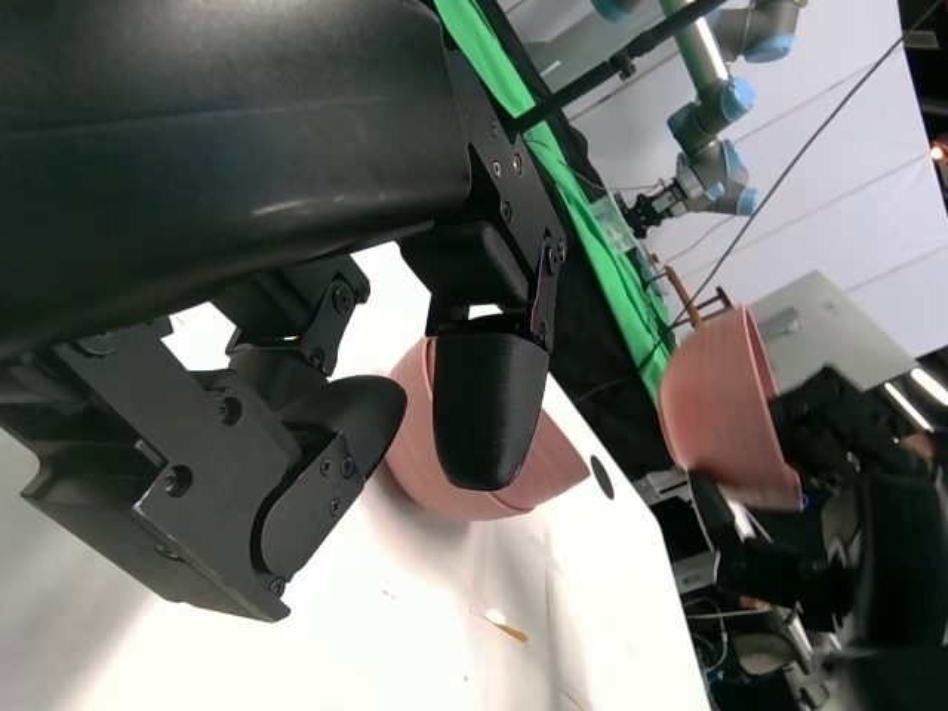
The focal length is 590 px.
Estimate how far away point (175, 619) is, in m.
0.19
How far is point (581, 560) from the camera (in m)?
0.53
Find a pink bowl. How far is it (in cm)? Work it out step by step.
Pixel: (716, 388)
Edge pixels: (699, 331), (743, 502)
Size in the image = sqrt((743 - 699)^2 + (502 - 331)^2) = 177 px
True size: about 10.0 cm
Distance from the camera = focal length * true size / size in the image = 590 * 10.0 / 177 = 33.3 cm
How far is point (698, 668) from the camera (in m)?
0.69
